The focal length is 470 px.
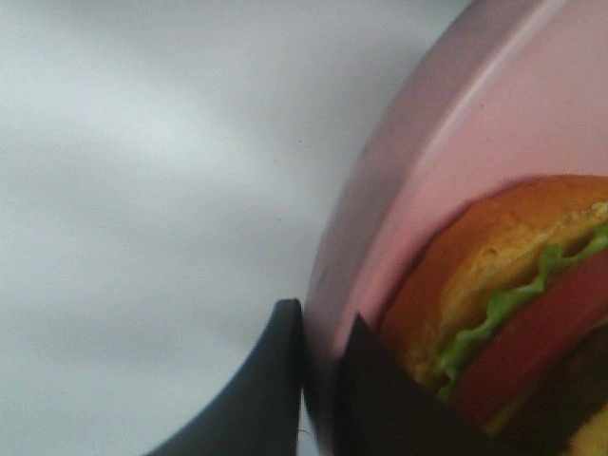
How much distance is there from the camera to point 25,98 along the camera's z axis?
0.19m

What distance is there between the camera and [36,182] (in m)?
0.21

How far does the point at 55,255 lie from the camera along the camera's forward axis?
22.2 centimetres

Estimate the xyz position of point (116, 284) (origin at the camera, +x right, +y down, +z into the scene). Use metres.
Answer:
(-0.094, 0.037, 0.239)

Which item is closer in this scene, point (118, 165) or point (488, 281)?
point (488, 281)

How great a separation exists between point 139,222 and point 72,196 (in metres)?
0.03

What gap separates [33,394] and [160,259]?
0.09 meters

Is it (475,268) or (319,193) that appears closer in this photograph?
(475,268)

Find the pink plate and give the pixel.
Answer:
[446, 161]

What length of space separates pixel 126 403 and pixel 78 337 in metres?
0.05

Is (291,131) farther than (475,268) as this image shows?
Yes

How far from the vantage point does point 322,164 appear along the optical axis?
10.19 inches

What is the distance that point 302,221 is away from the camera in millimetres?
267

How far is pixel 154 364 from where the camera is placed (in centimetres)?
26.4

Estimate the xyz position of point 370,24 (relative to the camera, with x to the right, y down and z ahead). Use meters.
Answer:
(0.033, -0.094, 0.240)

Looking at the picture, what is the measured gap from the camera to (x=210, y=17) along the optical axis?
8.27 inches

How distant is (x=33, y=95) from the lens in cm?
19.5

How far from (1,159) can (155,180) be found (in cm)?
6.2
